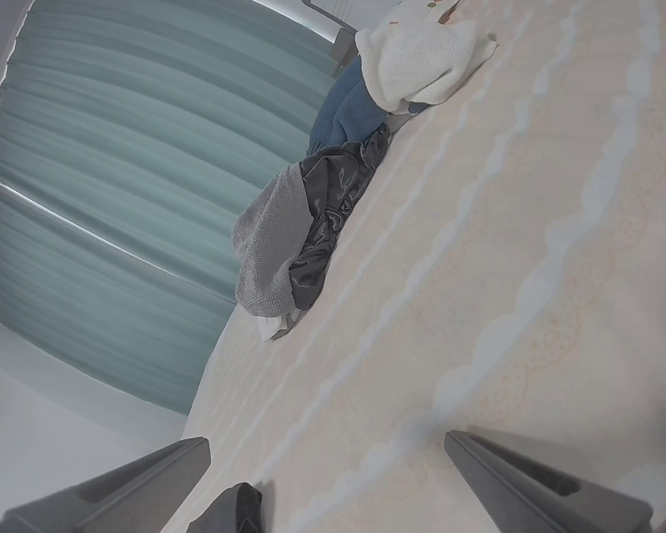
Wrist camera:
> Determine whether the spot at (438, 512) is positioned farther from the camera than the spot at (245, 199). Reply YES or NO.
NO.
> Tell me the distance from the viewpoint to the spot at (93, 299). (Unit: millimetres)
~1568 mm.
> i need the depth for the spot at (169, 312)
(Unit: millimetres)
~1725 mm.
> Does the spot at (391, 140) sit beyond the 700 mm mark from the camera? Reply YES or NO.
NO.
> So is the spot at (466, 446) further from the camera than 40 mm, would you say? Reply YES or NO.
YES.
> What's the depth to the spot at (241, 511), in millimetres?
~149 mm.
